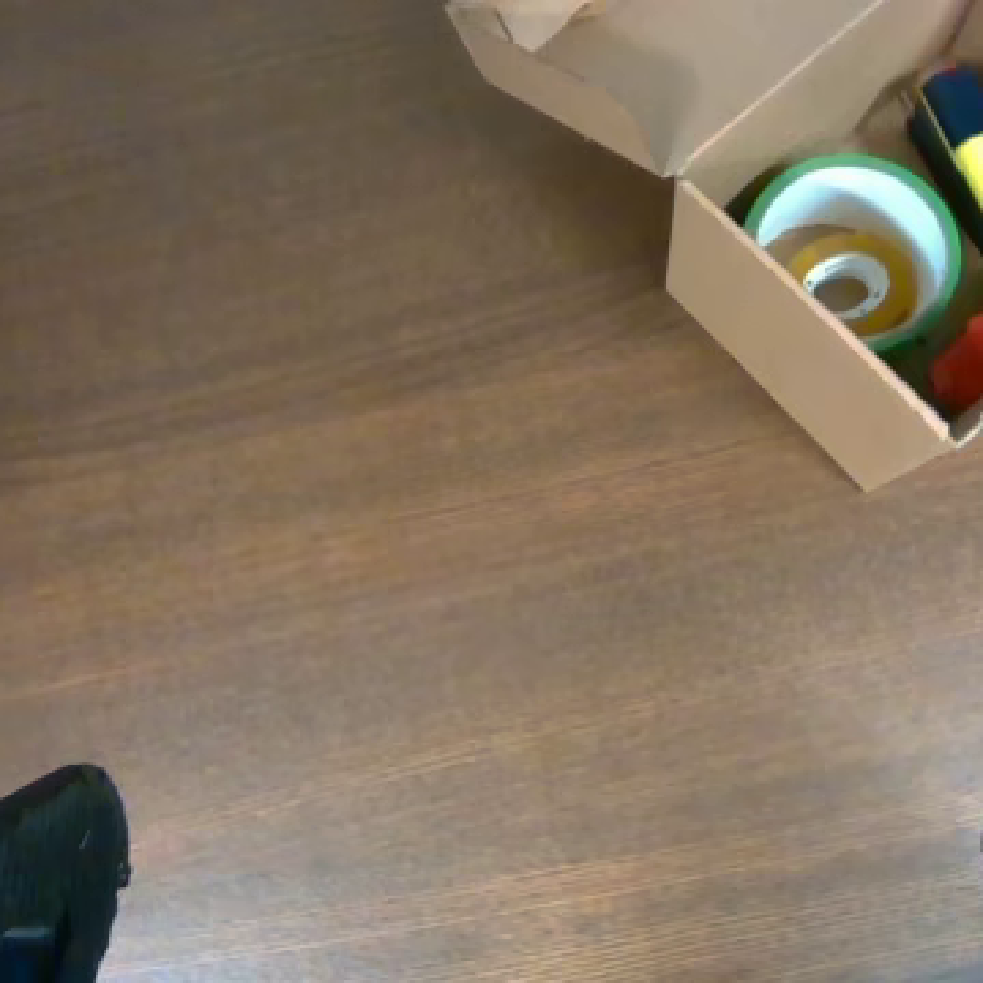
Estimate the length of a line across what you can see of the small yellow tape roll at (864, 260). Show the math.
True span ~ 5.5 cm
Opposite edges: (816, 237), (908, 316)
Apparent span = sqrt((908 - 816)**2 + (316 - 237)**2) = 121 px
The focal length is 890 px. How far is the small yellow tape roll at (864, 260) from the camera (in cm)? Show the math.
Distance = focal length * true span / apparent span = 890 * 5.5 / 121 = 40.5 cm
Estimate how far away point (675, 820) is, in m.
0.381
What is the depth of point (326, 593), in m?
0.408
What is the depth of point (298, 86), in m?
0.459
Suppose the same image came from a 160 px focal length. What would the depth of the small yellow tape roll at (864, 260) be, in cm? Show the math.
Distance = focal length * true span / apparent span = 160 * 5.5 / 121 = 7.3 cm
